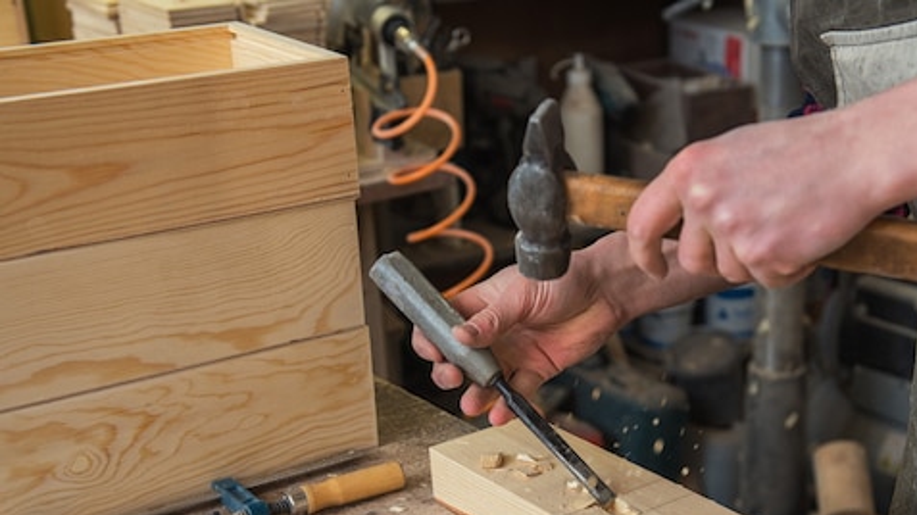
Between the hammer located at column 866, row 254 and the orange coiled hose, the one that comes first in depth is the hammer.
Seen from the camera, the spot at column 195, row 116 lies at a depth of 1.3 metres.
The estimated depth of the spot at column 204, row 204 from the camera is 1.3 metres.
The spot at column 387, row 479 appears at a camera distance of 1.4 metres.
The actual distance between the spot at column 195, row 116 and the hammer located at column 866, row 254 is close to 0.5 metres.
The spot at column 39, row 410 lies at roughly 1.3 metres from the camera.
The orange coiled hose located at column 437, row 166 lies at a distance from the spot at column 204, row 204 of about 0.6 metres.
